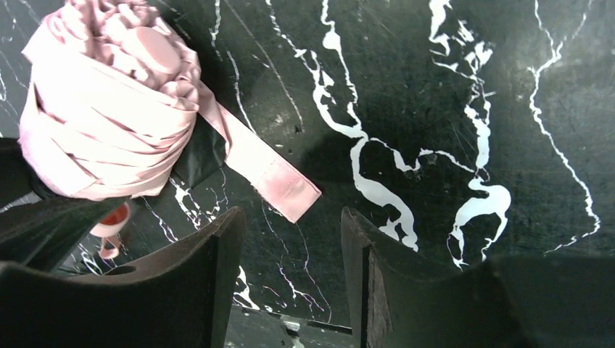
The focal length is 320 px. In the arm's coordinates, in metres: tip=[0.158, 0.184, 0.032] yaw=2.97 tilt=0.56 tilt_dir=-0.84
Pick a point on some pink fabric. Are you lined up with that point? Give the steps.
Pink fabric: at (118, 93)
Where the gripper would land: (310, 192)
Offset right in the picture ≈ -0.060 m
Offset up in the picture ≈ 0.057 m
Picture right, in the arm's axes = (cos(yaw), sin(yaw)) = (cos(2.97), sin(2.97)) = (-0.985, 0.171)
Picture up, in the arm's axes = (-sin(yaw), cos(yaw)) = (-0.171, -0.985)
Move = offset right * picture right + offset up * picture up = -0.060 * (-0.985, 0.171) + 0.057 * (-0.171, -0.985) = (0.049, -0.066) m
Goal = tip + move = (0.158, 0.184) + (0.049, -0.066) = (0.207, 0.118) m
Length of the move = sqrt(0.049^2 + (-0.066)^2) = 0.082 m
Lined up (within 0.02 m)? 0.082 >= 0.02, so no
